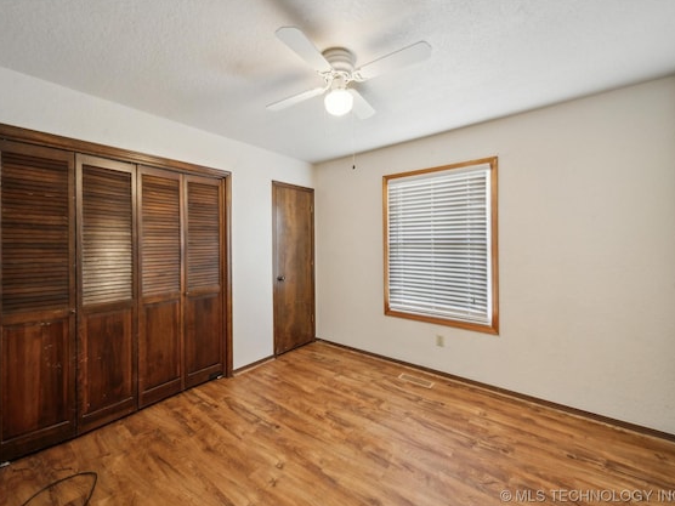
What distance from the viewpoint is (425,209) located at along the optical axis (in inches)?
125

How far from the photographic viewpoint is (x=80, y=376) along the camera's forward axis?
6.95 feet

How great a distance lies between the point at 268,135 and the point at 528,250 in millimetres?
2697

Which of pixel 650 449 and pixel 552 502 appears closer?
pixel 552 502

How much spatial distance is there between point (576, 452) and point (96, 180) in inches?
153

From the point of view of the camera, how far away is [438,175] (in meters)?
3.05

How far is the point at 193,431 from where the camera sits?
217 centimetres

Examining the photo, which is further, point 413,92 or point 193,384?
point 193,384

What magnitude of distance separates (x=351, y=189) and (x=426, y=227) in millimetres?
1129

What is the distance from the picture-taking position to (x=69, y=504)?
5.11ft

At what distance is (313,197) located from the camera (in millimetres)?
4141

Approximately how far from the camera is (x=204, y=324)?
2.90 metres

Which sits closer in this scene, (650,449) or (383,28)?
(383,28)

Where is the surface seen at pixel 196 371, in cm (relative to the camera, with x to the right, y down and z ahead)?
(-138, 116, 282)

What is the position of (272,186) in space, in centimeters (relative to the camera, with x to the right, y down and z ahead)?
(-80, -82, 355)

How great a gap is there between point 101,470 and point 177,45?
2594 mm

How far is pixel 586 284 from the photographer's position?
2.29 metres

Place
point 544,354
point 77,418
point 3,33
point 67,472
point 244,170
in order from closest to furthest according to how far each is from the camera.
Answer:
1. point 3,33
2. point 67,472
3. point 77,418
4. point 544,354
5. point 244,170

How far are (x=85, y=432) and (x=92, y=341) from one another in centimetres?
66

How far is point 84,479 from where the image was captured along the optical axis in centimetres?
172

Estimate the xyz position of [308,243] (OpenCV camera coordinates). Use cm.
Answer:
(-40, -14, 408)

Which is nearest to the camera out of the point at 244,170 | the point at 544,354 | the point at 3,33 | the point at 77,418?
the point at 3,33

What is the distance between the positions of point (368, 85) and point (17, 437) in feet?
10.9
